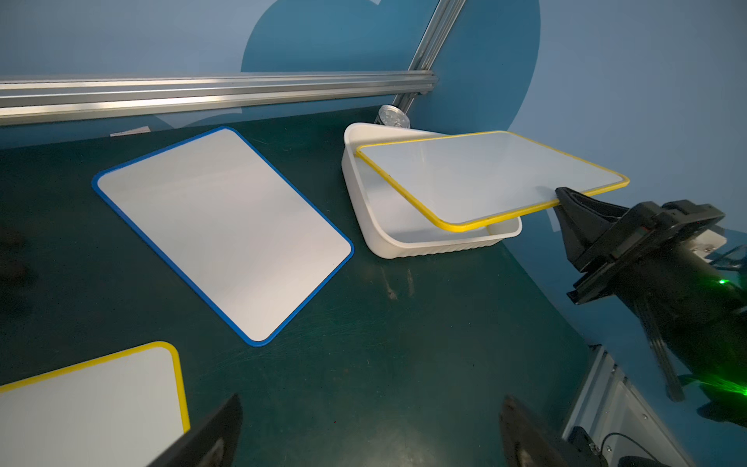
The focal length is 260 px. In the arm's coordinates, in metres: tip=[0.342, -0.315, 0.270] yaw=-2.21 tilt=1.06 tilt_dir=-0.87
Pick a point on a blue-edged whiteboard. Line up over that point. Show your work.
Blue-edged whiteboard: at (255, 248)
Going straight down, the gripper lands at: (285, 413)
Offset right in the picture ≈ -0.071 m
Offset up in the picture ≈ 0.184 m
Picture right, in the arm's axes = (cos(yaw), sin(yaw)) = (cos(-2.21), sin(-2.21)) = (-0.597, -0.803)
Picture up, in the arm's axes = (-sin(yaw), cos(yaw)) = (0.803, -0.597)
Move = offset right × picture right + offset up × picture up = -0.071 × (-0.597, -0.803) + 0.184 × (0.803, -0.597) = (0.190, -0.053) m
New position = tip + move = (0.342, -0.315) + (0.190, -0.053) = (0.532, -0.368) m
Length of the move = √(0.190² + (-0.053)²) = 0.197 m
Lined up already (within 0.02 m)? 0.197 ≥ 0.02, so no
